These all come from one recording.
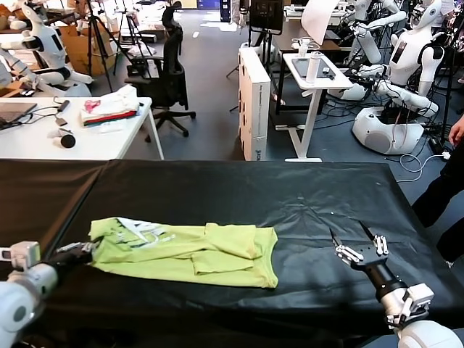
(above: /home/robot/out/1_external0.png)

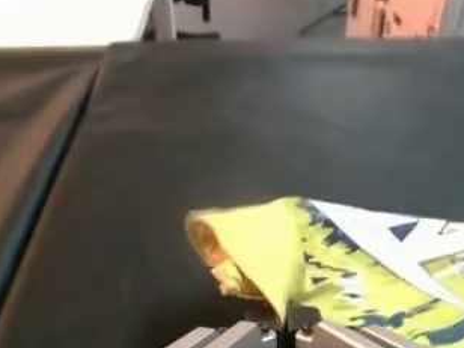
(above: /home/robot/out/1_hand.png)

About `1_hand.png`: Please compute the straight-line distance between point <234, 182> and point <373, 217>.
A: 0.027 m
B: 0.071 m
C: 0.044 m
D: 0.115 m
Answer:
D: 0.115 m
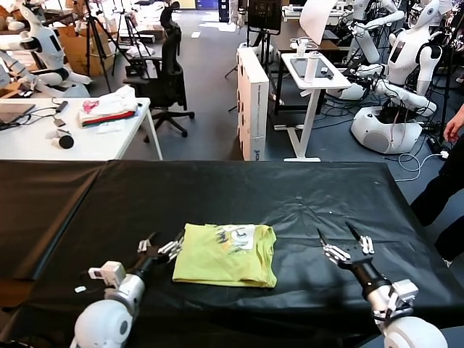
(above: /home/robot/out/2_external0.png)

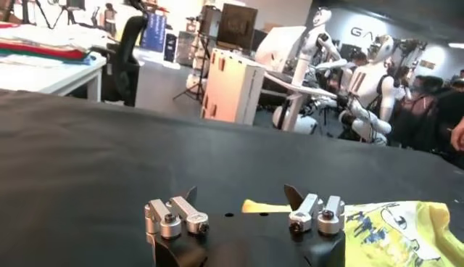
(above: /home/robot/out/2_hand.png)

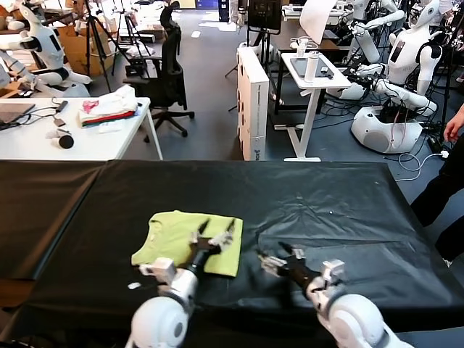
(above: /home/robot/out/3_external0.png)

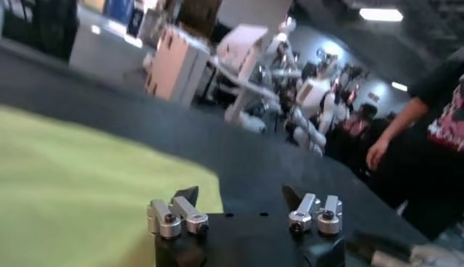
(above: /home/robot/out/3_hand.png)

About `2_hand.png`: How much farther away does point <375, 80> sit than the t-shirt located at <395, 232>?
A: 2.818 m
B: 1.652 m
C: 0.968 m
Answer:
B: 1.652 m
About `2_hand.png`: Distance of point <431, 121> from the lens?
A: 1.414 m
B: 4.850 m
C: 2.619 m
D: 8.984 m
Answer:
C: 2.619 m
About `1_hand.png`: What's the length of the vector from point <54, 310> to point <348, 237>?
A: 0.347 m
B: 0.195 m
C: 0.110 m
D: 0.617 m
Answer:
B: 0.195 m
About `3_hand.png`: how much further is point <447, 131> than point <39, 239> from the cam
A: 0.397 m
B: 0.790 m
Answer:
B: 0.790 m
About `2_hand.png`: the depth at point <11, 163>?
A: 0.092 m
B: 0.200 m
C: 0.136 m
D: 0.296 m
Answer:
D: 0.296 m
